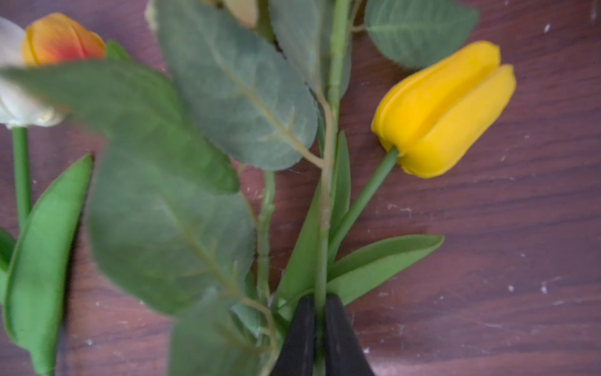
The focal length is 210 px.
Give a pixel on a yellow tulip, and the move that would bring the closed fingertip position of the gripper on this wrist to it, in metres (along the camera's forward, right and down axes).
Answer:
[445, 107], offset (-0.021, 0.047, -0.077)

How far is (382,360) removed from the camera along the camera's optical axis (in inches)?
3.96

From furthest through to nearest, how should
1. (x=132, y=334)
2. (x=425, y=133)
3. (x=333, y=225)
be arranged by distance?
(x=132, y=334), (x=333, y=225), (x=425, y=133)

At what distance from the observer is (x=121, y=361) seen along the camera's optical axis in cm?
12.1

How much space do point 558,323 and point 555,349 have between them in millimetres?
11

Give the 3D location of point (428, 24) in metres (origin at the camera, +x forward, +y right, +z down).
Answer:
(0.085, 0.048, -0.062)

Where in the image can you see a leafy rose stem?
(325, 202)

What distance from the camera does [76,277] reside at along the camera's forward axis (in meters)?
0.127

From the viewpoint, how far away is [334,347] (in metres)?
0.060

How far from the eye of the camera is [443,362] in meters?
0.097

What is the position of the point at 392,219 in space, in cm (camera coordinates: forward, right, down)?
(10.3, 4.1, 1.4)

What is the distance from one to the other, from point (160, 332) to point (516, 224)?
189 millimetres

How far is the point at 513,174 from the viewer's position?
9.6 centimetres

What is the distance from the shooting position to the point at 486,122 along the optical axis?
0.249 feet

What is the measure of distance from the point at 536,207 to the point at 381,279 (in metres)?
0.076

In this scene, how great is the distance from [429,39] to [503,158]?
61 millimetres

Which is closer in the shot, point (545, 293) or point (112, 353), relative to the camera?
point (545, 293)

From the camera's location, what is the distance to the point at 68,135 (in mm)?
132

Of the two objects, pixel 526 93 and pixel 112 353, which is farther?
pixel 112 353
